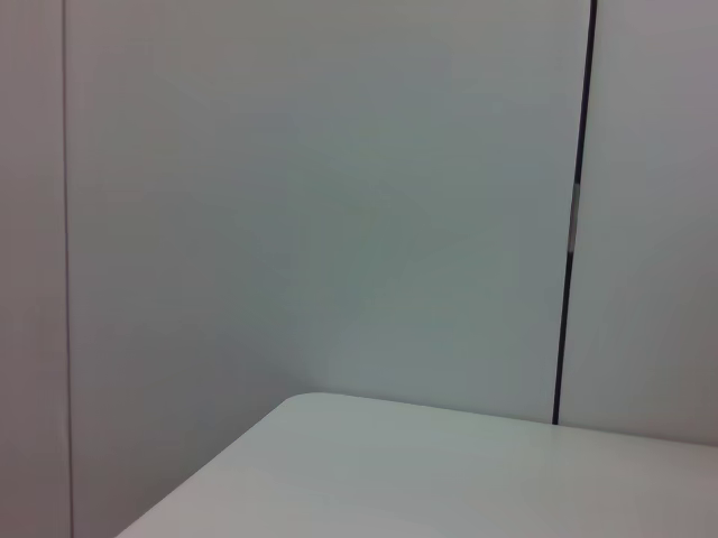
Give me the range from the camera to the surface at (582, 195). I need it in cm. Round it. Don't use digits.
forty-five centimetres
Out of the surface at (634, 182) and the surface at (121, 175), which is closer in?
the surface at (634, 182)
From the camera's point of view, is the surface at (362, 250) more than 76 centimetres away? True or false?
false
